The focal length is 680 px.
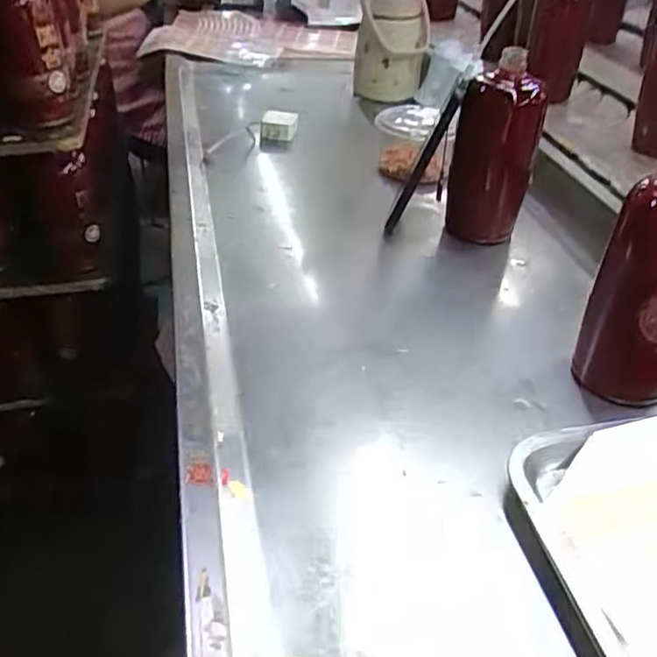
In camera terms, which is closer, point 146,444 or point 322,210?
point 322,210

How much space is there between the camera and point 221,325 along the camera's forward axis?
0.57 m

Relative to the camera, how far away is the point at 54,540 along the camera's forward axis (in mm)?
1223

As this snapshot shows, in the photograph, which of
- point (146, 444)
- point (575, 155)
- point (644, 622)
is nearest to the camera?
point (644, 622)

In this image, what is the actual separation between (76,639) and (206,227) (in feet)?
3.26

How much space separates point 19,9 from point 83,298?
38.4 cm

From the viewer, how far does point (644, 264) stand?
0.50m

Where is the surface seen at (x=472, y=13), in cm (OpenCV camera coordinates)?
(36.3, -79.4, 171.0)

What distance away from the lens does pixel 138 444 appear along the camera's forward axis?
3.700 feet

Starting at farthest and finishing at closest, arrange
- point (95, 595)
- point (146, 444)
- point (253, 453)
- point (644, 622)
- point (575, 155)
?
point (95, 595) > point (146, 444) > point (575, 155) > point (253, 453) > point (644, 622)

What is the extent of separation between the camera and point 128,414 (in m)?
1.09

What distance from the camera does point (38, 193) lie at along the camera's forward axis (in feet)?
2.94

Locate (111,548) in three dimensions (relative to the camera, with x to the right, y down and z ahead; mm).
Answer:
(-398, 405, 1245)

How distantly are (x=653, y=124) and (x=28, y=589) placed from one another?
4.243ft

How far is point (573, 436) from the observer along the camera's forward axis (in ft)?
1.52

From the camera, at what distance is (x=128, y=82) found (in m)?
1.43

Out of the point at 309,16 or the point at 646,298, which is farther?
the point at 309,16

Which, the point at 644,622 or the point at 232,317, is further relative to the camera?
the point at 232,317

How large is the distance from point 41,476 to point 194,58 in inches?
30.59

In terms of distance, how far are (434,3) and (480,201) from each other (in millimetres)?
1554

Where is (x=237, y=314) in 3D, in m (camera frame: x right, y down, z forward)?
(-0.083, -0.013, 0.622)

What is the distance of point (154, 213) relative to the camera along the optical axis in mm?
2178

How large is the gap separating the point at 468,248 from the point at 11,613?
1.10m
